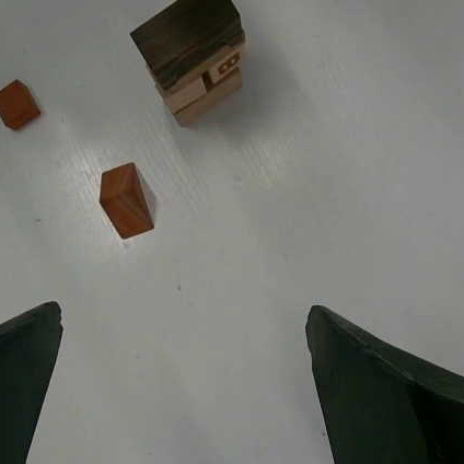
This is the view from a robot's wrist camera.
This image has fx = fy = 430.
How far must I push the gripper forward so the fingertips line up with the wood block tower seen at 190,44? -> 17.3 centimeters
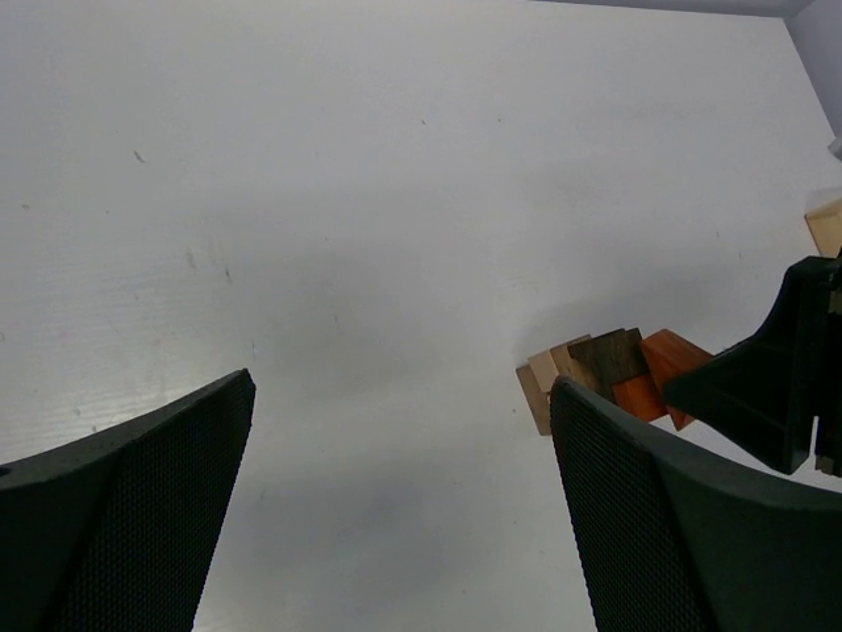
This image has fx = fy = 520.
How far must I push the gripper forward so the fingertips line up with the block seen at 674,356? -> 10.0 centimeters
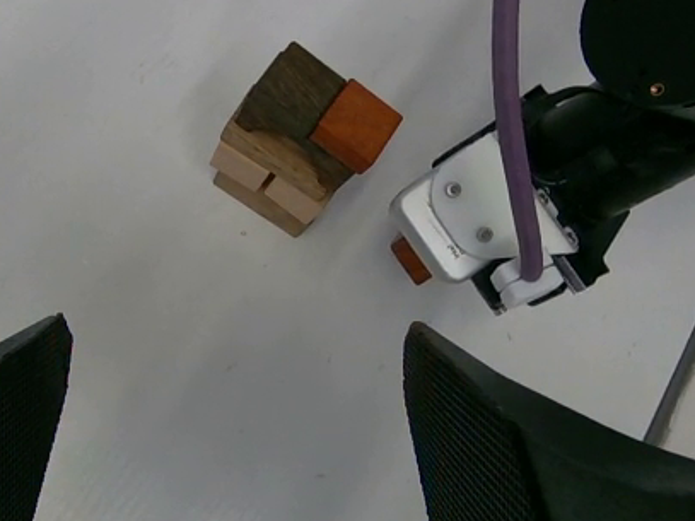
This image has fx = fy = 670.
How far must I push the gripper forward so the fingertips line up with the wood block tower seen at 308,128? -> 14.4 centimeters
